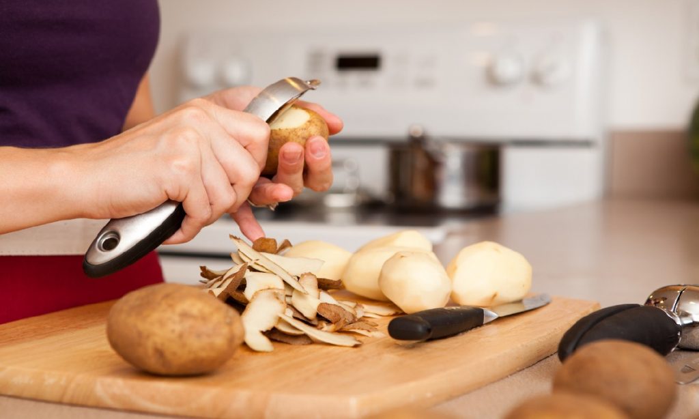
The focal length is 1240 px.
1. Looking at this photo, what's the depth of the spot at (x=5, y=102) (millimeters)? Leave out the unit.
1191
2. Looking at this photo, what's the depth of the black peeler grip at (x=622, y=329) (millimeters)? Leave out the unit.
822
3. Looking at this photo, what's the depth of the unpeeled potato at (x=174, y=329) (millimeters)? Leave out the unit.
777
